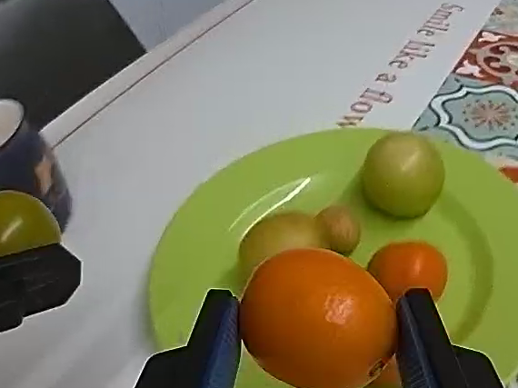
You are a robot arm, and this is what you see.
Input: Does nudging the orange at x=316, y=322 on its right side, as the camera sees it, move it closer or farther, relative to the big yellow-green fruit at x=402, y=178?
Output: Farther.
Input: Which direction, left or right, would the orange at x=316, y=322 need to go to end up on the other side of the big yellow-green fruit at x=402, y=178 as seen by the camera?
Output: Right.
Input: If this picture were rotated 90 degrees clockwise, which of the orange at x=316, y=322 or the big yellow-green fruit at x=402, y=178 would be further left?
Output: The orange.
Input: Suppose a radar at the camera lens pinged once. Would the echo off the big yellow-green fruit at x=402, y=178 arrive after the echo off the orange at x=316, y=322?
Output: Yes.
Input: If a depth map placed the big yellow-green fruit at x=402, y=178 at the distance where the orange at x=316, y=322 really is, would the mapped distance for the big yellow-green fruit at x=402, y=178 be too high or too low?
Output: Too low.
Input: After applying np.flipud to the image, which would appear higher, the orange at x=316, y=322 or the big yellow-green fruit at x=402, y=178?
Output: The orange.
